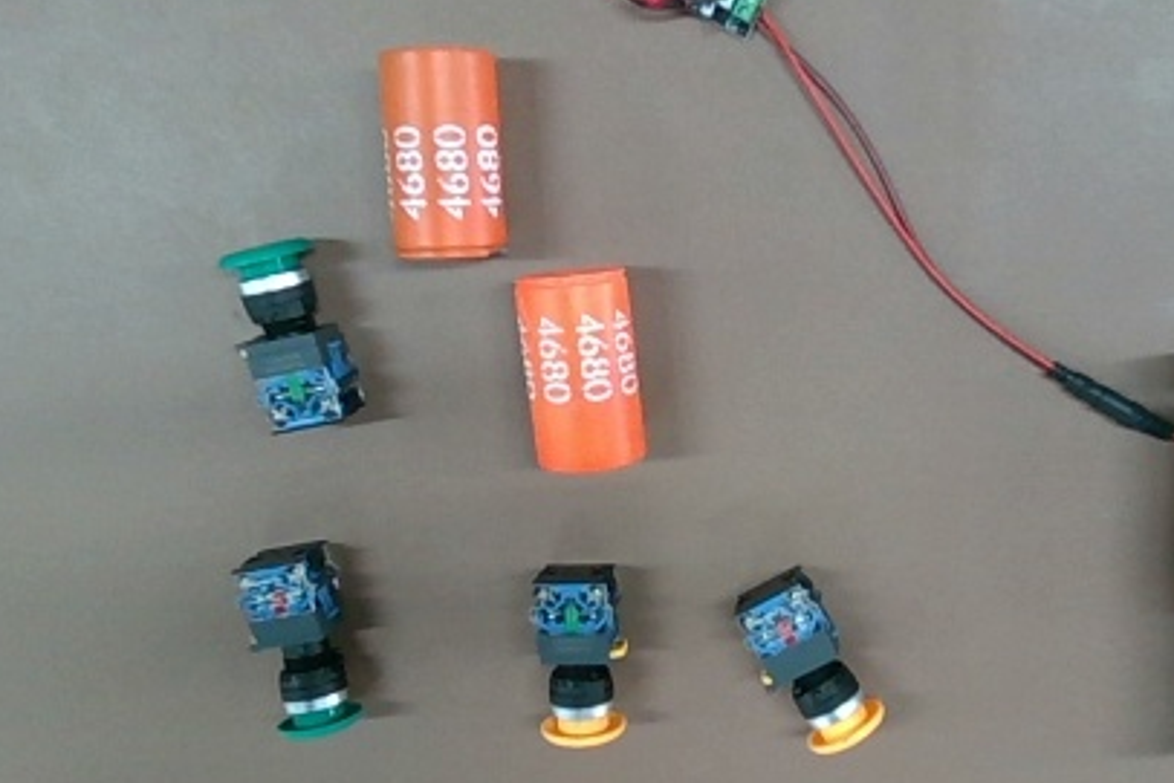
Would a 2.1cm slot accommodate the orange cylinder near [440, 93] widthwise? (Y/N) N
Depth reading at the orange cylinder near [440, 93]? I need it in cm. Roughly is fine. 43cm
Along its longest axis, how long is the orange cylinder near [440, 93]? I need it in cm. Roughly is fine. 8cm
